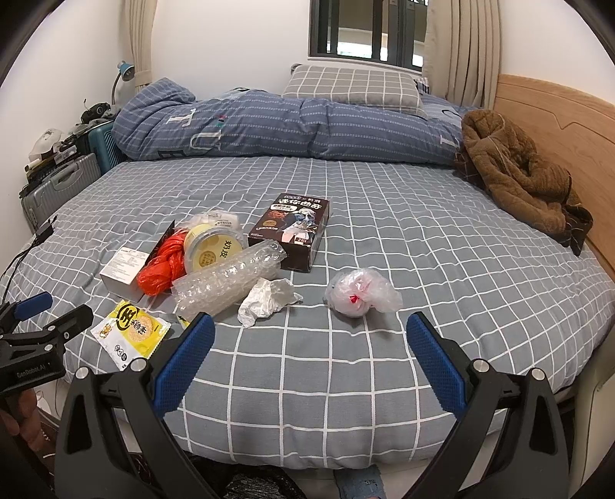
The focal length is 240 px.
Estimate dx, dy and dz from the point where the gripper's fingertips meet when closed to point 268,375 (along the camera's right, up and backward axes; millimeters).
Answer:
(-44, -84, -73)

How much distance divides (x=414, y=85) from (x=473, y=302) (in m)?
1.002

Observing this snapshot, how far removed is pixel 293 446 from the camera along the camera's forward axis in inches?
6.61

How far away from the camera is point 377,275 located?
0.258m

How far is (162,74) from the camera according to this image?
2.977 feet

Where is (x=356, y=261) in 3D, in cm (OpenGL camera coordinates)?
(6.6, -1.8, -35.9)

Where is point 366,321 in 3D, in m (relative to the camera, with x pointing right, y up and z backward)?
(0.064, -0.086, -0.273)

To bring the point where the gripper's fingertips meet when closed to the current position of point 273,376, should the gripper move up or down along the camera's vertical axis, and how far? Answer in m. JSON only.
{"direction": "down", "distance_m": 0.085}

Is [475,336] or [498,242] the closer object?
[475,336]

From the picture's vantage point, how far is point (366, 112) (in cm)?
74.8

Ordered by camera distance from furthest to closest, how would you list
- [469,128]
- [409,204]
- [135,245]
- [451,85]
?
[451,85]
[469,128]
[409,204]
[135,245]

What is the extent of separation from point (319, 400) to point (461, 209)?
1.893 feet

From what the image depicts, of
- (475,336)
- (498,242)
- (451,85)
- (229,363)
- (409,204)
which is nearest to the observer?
(229,363)

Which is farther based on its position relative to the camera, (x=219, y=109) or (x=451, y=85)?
(x=451, y=85)

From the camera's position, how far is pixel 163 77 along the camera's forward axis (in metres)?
0.920

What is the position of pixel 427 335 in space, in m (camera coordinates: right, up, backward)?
(0.047, -0.035, -0.085)

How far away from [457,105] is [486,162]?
2.157ft

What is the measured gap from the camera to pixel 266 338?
9.30 inches

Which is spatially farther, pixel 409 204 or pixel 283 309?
pixel 409 204

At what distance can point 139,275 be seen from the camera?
0.811ft

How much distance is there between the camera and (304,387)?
0.655ft

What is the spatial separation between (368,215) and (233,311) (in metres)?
0.329

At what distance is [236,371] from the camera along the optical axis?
0.202 metres

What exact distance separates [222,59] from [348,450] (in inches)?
61.44

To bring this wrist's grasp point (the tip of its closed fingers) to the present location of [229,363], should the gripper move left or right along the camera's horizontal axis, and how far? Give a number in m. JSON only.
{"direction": "left", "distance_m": 0.085}

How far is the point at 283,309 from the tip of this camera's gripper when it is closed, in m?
0.157

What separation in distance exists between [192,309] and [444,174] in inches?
37.38
